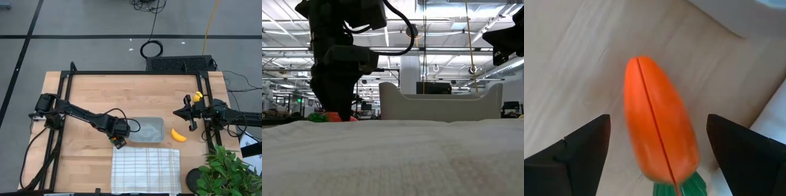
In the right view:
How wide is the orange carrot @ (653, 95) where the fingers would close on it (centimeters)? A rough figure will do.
4 cm.
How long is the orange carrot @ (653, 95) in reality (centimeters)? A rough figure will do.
7 cm.
